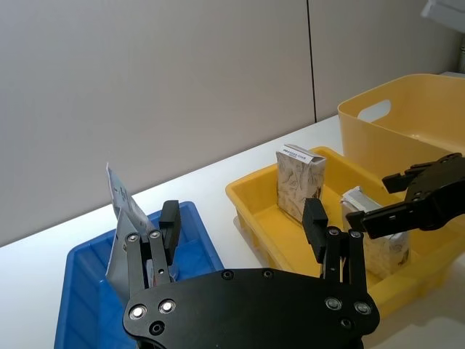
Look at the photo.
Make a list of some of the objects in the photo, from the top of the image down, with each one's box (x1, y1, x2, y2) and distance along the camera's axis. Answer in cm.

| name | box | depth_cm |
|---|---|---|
| yellow plastic bin | [339, 74, 465, 178] | 56.3 |
| yellow plastic bin | [226, 148, 465, 316] | 42.2 |
| blue plastic bin | [54, 202, 223, 349] | 36.1 |

